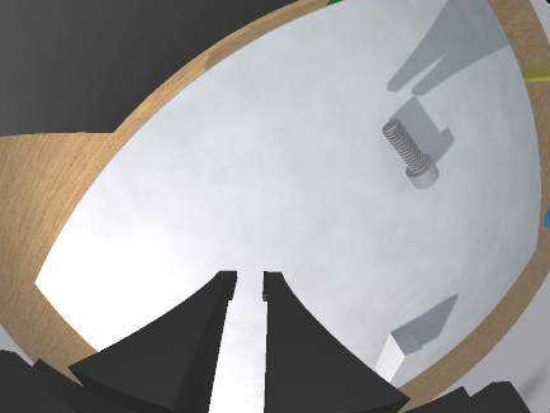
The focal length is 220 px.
How much further from the camera does the block @ (398, 356) appear to be than the bolt @ (411, 155)?
[1] 5.6 cm [2] 11.3 cm [3] 1.4 cm [4] 2.8 cm
Answer: [1] 5.6 cm
How much further from the camera does the spot at pixel (53, 165) appear to be than the spot at pixel (228, 221)?
[1] 17.8 cm [2] 29.6 cm [3] 10.7 cm [4] 49.4 cm
Answer: [4] 49.4 cm
How much further from the camera does the spot at pixel (25, 218) appear to be than the spot at pixel (468, 190)?
[1] 101.2 cm [2] 51.2 cm
Answer: [2] 51.2 cm
How much further from the camera does the spot at pixel (402, 183) appear to be than the spot at pixel (304, 67)?
[1] 3.5 cm [2] 2.2 cm
Answer: [1] 3.5 cm
Say the depth of the spot at pixel (347, 105).
[1] 30.6 cm [2] 17.1 cm
Answer: [2] 17.1 cm
